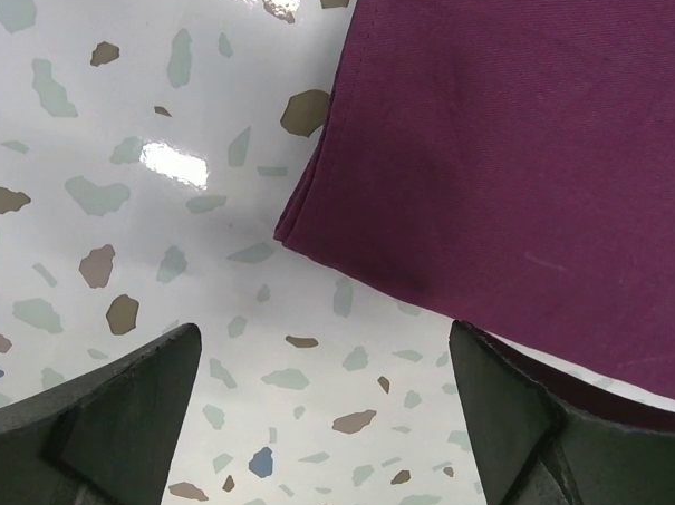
How far back from the lens is pixel (483, 368)? Answer in centimetres. Roughly is fine.
Answer: 11 cm.
Any idea how far pixel (512, 358) is from pixel (644, 290)? Answer in centimetres. Roughly is fine.
Answer: 12 cm.
how far apart pixel (483, 368) and pixel (628, 15)
Answer in centimetres. Roughly is fine.
Answer: 13 cm.
